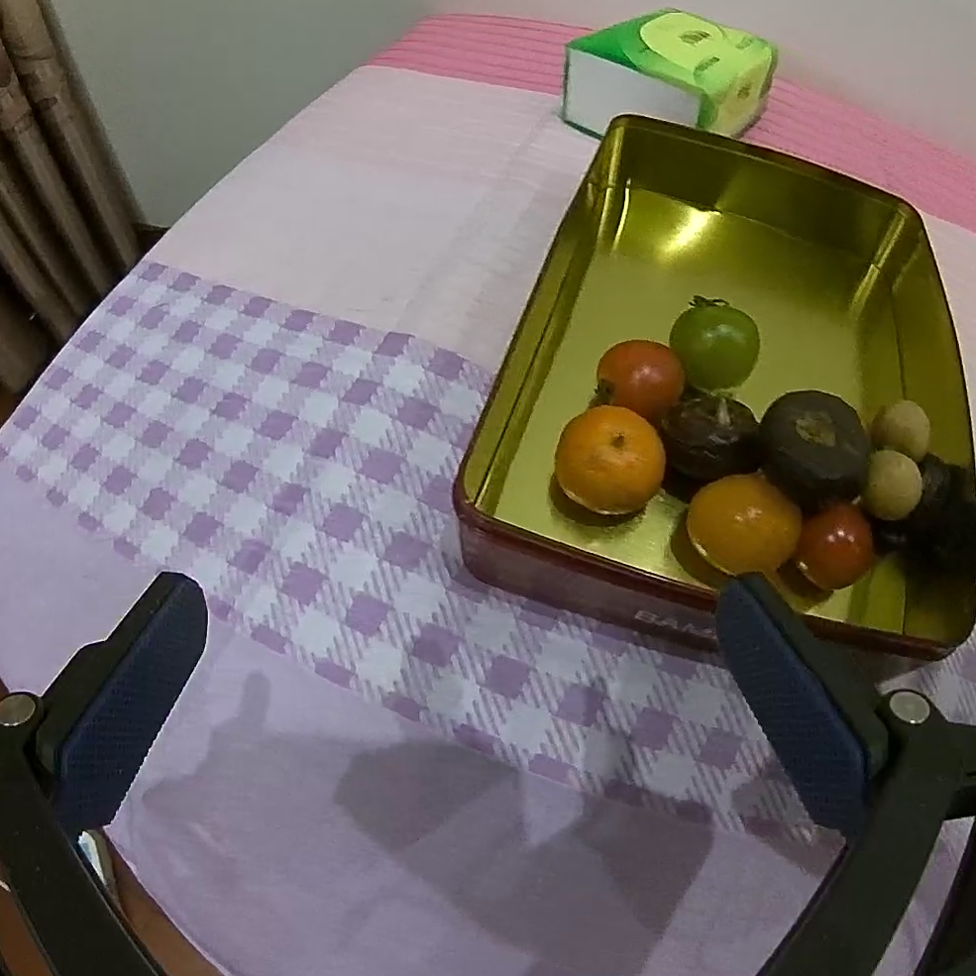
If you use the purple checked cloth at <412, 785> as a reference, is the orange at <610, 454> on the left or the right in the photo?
right
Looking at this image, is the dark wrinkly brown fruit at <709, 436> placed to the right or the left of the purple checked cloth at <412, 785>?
right
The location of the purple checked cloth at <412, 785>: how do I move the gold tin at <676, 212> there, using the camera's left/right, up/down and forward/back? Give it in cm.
13.2 left / 22.4 down / 14.3 back
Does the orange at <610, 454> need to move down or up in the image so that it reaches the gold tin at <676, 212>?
up
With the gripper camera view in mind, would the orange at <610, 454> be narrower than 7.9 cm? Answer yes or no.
Yes
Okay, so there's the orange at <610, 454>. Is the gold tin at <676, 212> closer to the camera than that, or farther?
farther
